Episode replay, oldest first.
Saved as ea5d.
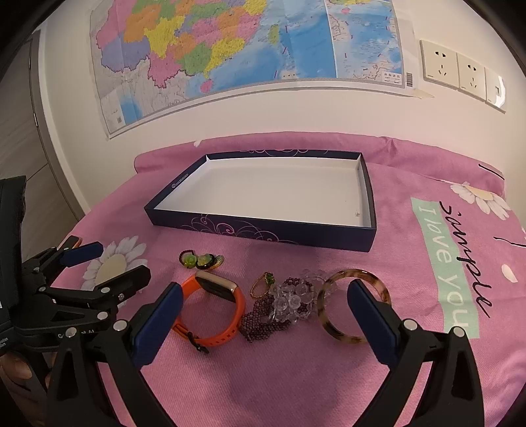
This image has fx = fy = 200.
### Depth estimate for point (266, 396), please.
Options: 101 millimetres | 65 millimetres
101 millimetres

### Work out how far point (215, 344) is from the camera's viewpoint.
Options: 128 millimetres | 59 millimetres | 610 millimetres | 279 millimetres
128 millimetres

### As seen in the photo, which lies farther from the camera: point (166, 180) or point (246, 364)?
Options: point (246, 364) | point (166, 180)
point (166, 180)

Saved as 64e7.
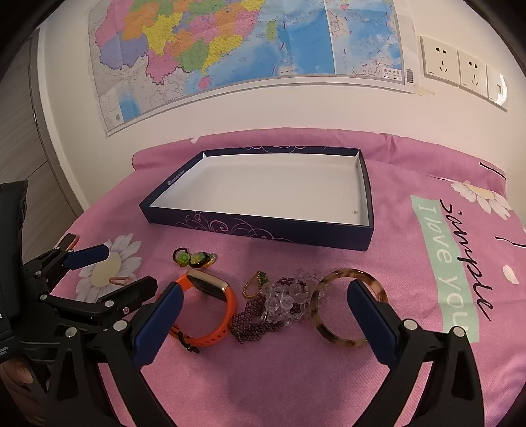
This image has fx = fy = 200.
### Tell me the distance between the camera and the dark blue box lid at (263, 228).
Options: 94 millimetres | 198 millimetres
198 millimetres

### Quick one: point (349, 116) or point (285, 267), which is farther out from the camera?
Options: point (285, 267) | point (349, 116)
point (349, 116)

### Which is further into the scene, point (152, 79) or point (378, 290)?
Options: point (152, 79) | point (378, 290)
point (152, 79)

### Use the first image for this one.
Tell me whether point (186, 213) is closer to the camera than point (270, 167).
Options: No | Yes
Yes

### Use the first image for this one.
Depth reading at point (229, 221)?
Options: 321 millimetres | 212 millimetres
212 millimetres

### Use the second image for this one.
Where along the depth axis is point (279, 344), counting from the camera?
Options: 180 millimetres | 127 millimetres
127 millimetres

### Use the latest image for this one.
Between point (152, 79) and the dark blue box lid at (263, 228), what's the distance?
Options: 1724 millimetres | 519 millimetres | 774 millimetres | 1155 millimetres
519 millimetres

